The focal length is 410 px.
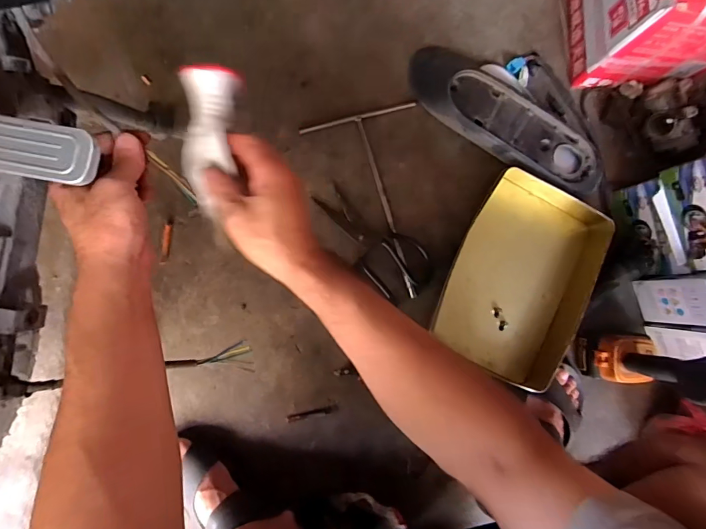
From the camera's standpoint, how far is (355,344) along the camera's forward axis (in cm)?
35.1

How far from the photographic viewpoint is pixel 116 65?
2.087 feet

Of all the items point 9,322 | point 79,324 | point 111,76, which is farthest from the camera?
point 111,76

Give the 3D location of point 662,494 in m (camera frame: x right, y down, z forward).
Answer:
(0.216, 0.160, 0.272)

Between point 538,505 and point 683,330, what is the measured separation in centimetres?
53.0

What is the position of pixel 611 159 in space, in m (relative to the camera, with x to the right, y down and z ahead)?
(0.486, -0.197, 0.739)

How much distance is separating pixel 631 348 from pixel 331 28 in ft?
2.283

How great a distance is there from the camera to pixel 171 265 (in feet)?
2.048

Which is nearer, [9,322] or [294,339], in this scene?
[9,322]

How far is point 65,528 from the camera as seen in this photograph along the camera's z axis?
0.254 m

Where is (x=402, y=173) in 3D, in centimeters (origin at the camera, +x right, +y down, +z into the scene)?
(8.2, -14.9, 66.7)

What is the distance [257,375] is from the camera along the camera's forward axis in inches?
24.48

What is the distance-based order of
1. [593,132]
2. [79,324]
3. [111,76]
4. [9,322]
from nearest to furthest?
1. [79,324]
2. [9,322]
3. [111,76]
4. [593,132]

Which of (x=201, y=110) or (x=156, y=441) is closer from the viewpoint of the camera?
(x=156, y=441)

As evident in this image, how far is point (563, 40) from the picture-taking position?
28.47 inches

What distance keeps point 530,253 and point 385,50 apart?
16.29 inches

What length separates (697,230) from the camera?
1.863 feet

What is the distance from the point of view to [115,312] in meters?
0.317

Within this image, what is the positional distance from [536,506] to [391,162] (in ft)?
1.689

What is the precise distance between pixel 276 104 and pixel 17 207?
0.387 meters

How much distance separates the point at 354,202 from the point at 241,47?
11.72 inches

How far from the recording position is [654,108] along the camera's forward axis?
2.182ft
